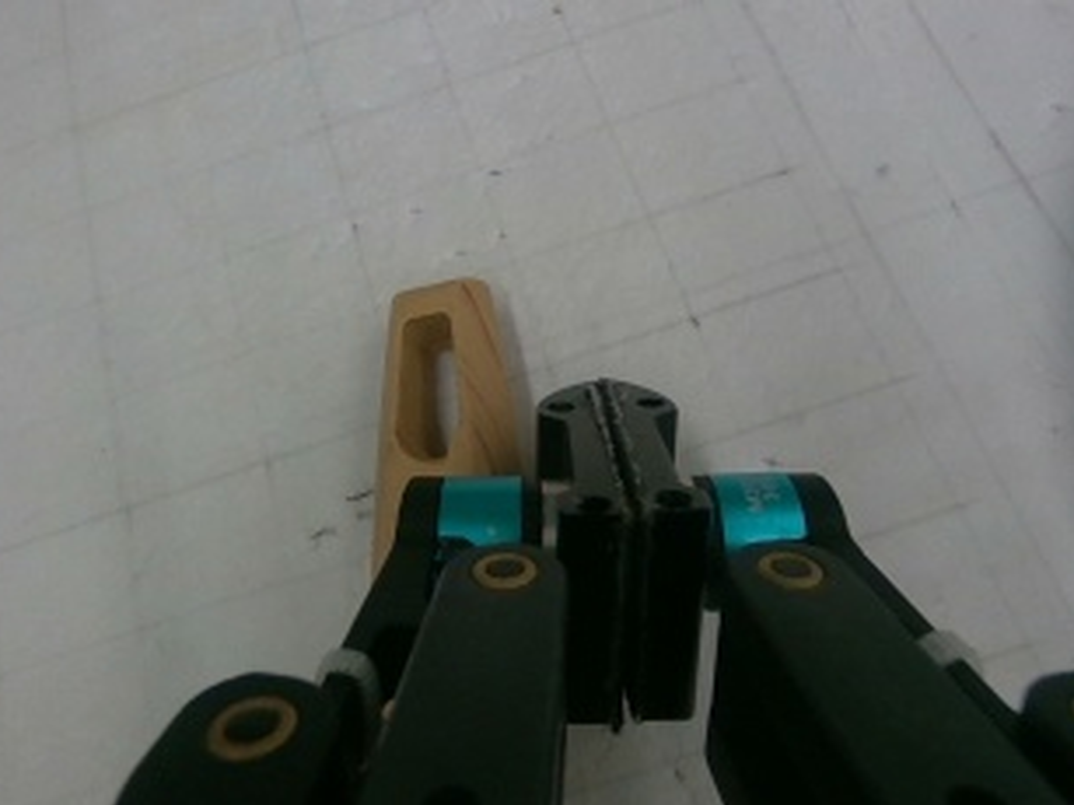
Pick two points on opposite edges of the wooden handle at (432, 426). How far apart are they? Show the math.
Physical span ~ 1.6 cm
Opposite edges: (383, 424), (516, 431)
Apparent span = sqrt((516 - 383)**2 + (431 - 424)**2) = 133 px
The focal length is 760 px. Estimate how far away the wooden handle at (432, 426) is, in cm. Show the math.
Distance = focal length * physical span / apparent span = 760 * 1.6 / 133 = 9.1 cm
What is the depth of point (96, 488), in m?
0.12
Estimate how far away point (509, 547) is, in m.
0.07
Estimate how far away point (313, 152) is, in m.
0.14
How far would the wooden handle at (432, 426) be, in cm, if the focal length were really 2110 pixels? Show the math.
Distance = focal length * physical span / apparent span = 2110 * 1.6 / 133 = 25.4 cm
